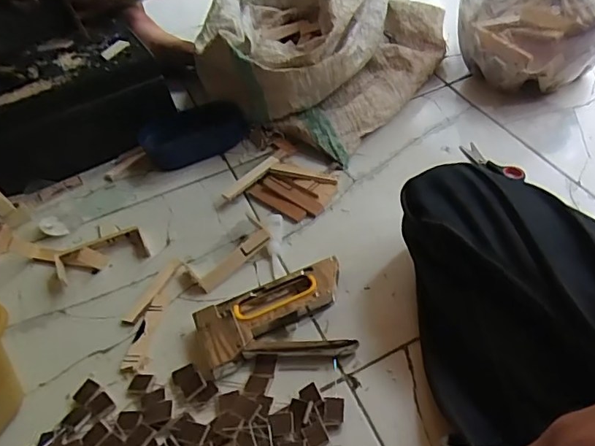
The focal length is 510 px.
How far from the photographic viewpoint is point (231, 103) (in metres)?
0.817

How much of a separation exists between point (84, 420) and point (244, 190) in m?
0.344

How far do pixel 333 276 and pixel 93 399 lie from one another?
27.8 centimetres

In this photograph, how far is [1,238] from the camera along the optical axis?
2.535 ft

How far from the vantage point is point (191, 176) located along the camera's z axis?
807 mm

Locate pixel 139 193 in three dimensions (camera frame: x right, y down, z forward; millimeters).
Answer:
(-226, -43, 793)

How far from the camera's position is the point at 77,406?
55.8cm

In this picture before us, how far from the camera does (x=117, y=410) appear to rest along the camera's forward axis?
545mm

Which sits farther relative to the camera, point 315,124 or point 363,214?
point 315,124

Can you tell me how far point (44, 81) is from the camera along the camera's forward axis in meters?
0.785

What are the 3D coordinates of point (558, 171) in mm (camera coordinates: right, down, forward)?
(360, -71, 656)

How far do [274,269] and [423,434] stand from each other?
26.7 centimetres

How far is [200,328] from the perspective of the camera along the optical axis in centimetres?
57.4

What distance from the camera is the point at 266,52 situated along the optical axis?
761 millimetres

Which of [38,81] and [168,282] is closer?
[168,282]

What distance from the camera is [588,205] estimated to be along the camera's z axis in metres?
0.614

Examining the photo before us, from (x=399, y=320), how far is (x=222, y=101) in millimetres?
452

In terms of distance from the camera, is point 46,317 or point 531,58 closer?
point 46,317

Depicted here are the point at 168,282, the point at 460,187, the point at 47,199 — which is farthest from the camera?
the point at 47,199

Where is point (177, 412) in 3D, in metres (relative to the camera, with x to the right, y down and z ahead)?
(-0.114, 0.185, 0.525)

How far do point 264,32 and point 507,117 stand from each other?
506 mm

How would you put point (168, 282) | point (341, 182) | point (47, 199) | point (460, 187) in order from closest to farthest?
1. point (460, 187)
2. point (168, 282)
3. point (341, 182)
4. point (47, 199)

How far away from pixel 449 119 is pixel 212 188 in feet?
1.254
